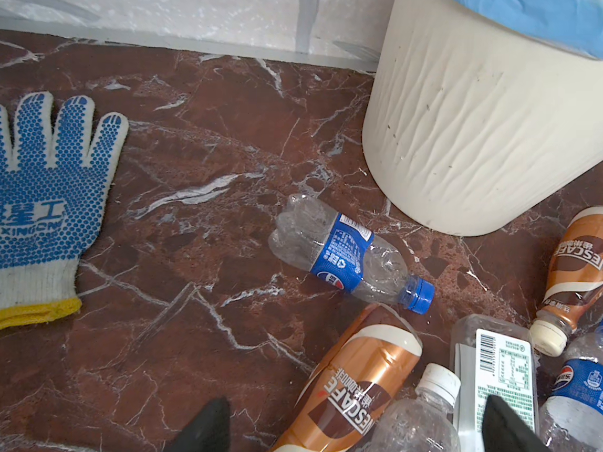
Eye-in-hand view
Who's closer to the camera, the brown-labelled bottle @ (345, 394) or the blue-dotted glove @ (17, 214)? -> brown-labelled bottle
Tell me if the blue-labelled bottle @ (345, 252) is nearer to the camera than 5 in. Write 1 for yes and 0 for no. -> 0
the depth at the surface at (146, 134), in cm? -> 39.3
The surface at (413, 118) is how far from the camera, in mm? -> 287
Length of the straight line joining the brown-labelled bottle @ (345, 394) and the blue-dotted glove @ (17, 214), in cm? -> 30.6
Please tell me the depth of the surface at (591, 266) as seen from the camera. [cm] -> 31.5
